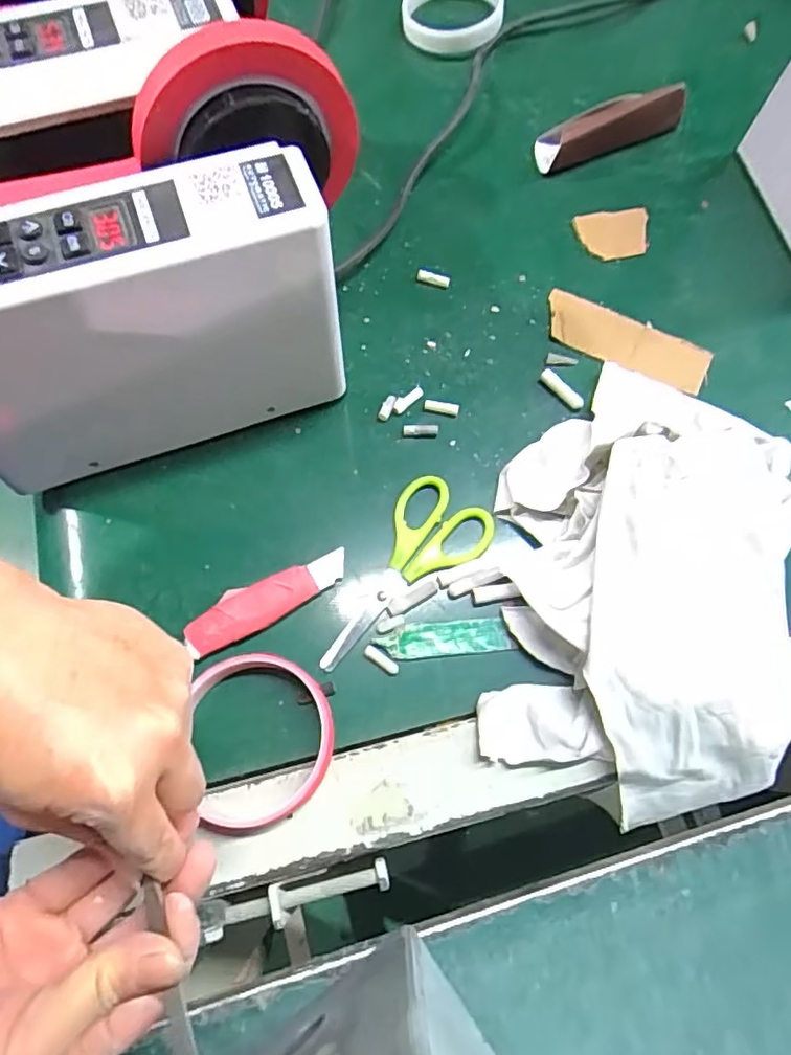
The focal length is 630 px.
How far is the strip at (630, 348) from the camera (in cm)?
42.9
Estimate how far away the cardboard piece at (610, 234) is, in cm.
46.0
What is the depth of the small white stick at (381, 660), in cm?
35.2
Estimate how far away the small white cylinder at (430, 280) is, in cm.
44.3
